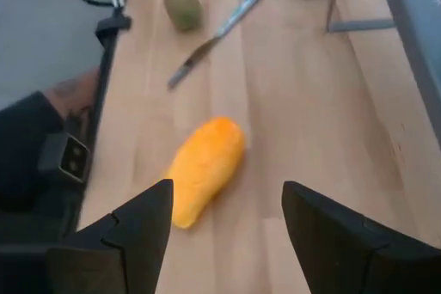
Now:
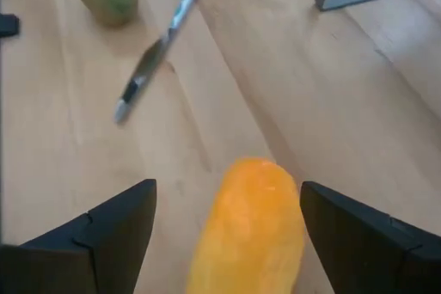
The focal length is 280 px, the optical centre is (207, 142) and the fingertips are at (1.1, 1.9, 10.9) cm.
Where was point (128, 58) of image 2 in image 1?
[185, 52]
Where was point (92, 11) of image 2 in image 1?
[171, 19]
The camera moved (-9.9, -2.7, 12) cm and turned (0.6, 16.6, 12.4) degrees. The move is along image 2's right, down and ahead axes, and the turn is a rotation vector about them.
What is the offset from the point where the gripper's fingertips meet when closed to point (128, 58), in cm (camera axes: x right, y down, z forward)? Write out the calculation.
Same point in image 1: (185, 52)
Lens distortion: small
With the camera's turn undone = (185, 52) rotated by (-0.6, -16.6, -12.4) degrees = (79, 65)
Parallax in x = 79 - 128 = -49 px
Pixels from centre = 79 - 207 = -128 px
Depth = (focal length · move right - pixels from centre · move ahead) / parallax = (280 · (-9.9) - (-128) · 12) / (-49) = (-2772 - (-1536)) / (-49) = -1236 / (-49) = 25.2 cm
Right of the camera = (x - centre x) · depth / focal length = (128 - 207) · 25.2 / 280 = -7.1 cm
Down from the camera = (y - centre y) · depth / focal length = (58 - 142) · 25.2 / 280 = -7.6 cm
From the fingertips = (right, down, depth) - fingertips = (-7.1, -7.6, 25.2) - (1.1, 1.9, 10.9) = (-8.2, -9.5, 14.3) cm
Between the fingers? no
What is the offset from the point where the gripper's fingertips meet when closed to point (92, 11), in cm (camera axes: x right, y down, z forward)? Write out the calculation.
Same point in image 1: (171, 19)
Lens distortion: small
With the camera's turn undone = (171, 19) rotated by (-0.6, -16.6, -12.4) degrees = (55, 31)
Parallax in x = 55 - 92 = -37 px
Pixels from centre = 55 - 207 = -152 px
Depth = (focal length · move right - pixels from centre · move ahead) / parallax = (280 · (-9.9) - (-152) · 12) / (-37) = (-2772 - (-1824)) / (-37) = -948 / (-37) = 25.6 cm
Right of the camera ≈ -10.7 cm
Down from the camera ≈ -12.2 cm
From the fingertips = (right, down, depth) - fingertips = (-10.7, -12.2, 25.6) - (1.1, 1.9, 10.9) = (-11.8, -14.1, 14.7) cm
Between the fingers? no
